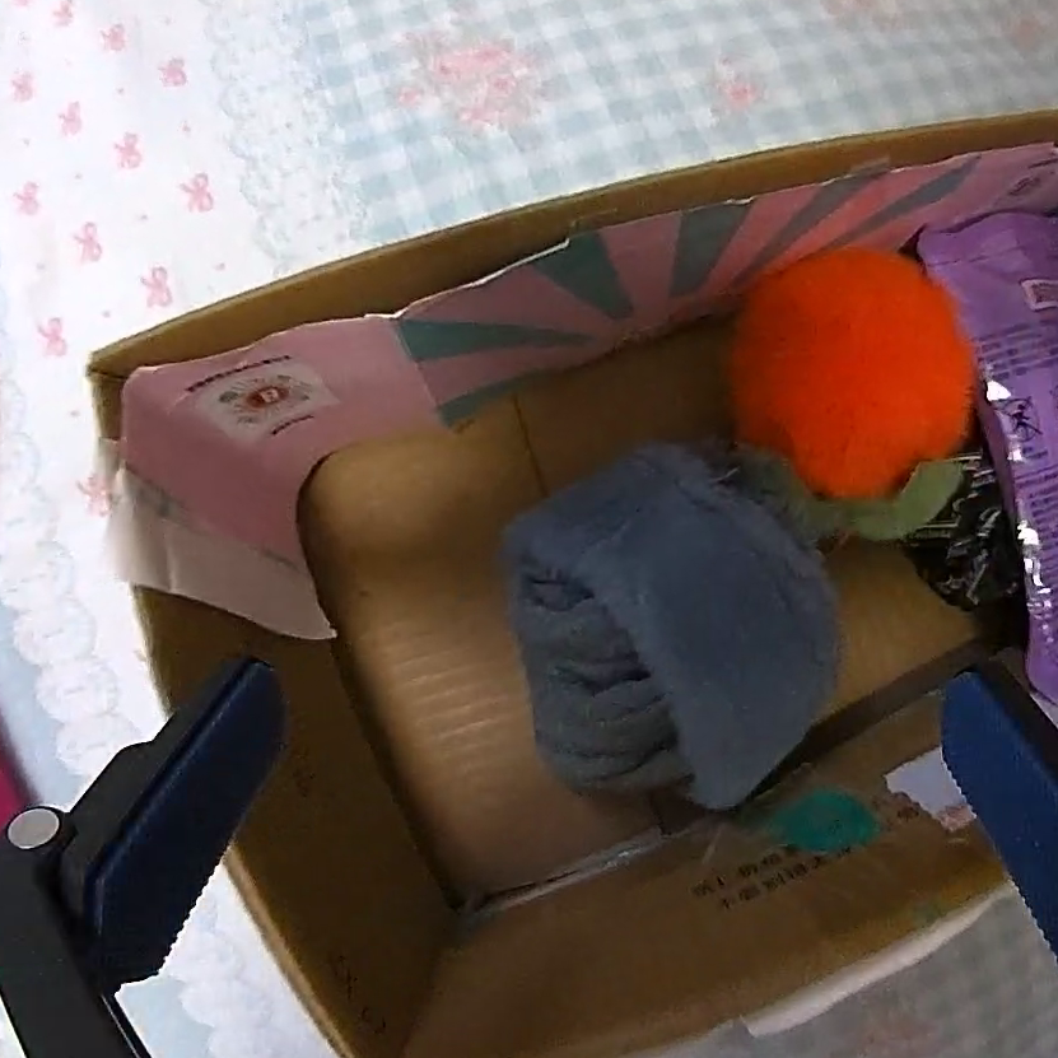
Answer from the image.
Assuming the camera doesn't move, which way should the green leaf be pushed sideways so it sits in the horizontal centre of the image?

Left

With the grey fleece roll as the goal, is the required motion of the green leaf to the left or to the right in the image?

Left

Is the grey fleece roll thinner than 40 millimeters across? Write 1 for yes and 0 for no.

0

